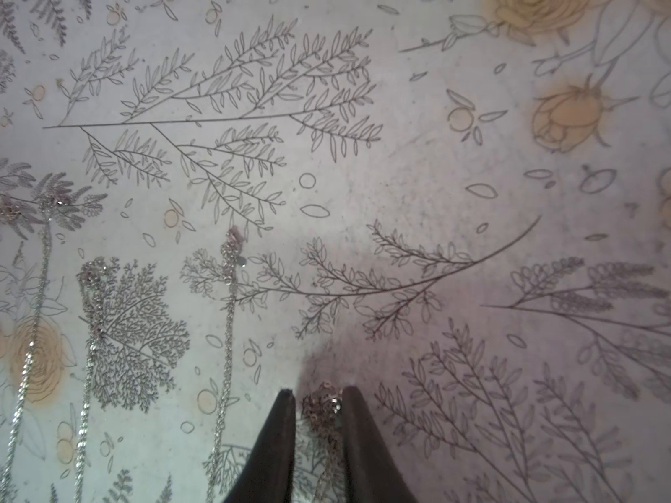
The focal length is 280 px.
For this image, determine the depth of the point at column 596, row 476. Round it. Tell me briefly.
Answer:
About 3 inches.
For this image, determine the depth of the point at column 592, row 290. Round it. Tell me briefly.
Answer:
About 3 inches.
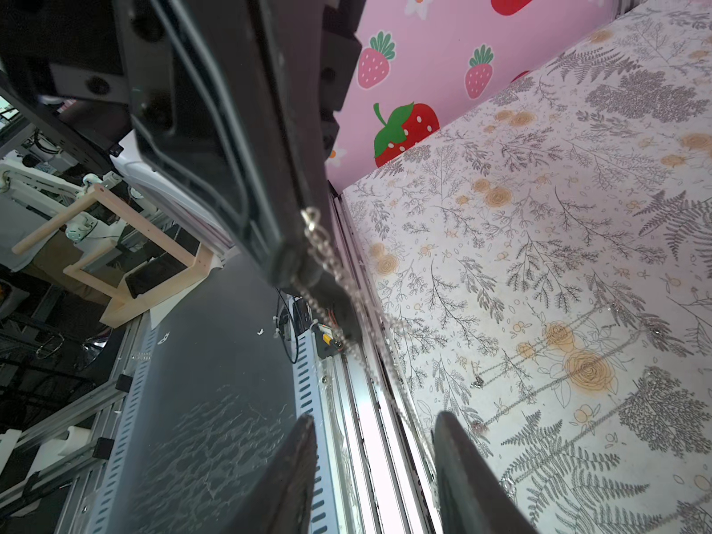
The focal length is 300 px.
For this image, determine the depth of the point at column 592, row 138. Round it. Tell me briefly.
Answer:
About 17 inches.
For this image, determine the depth of the point at column 475, row 326. Round it. Tell me briefly.
Answer:
About 14 inches.
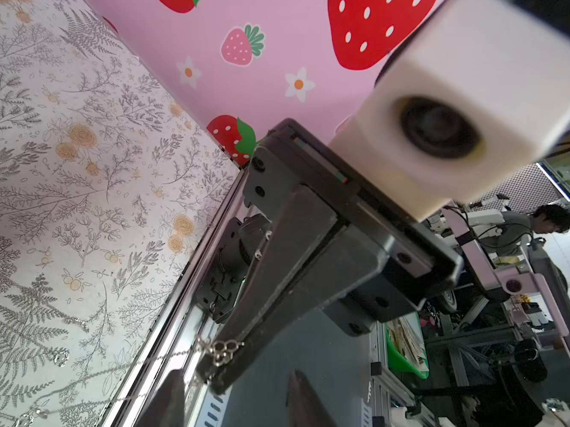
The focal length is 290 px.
For this image, determine the depth of the point at column 372, row 62. Round it. Tell me briefly.
Answer:
About 23 inches.
For this image, determine the depth of the point at column 392, row 262. Round it. Tell me briefly.
Answer:
About 5 inches.
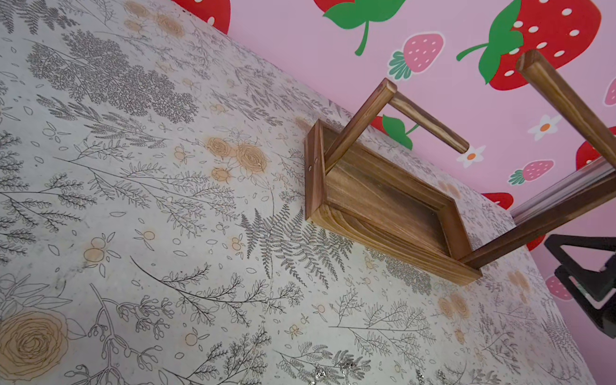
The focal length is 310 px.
For this image, determine the depth of the point at column 324, row 30. Round it. Tell me briefly.
Answer:
About 22 inches.
For this image, determine the depth of the point at column 129, row 165. Round it. Tell me briefly.
Answer:
About 11 inches.
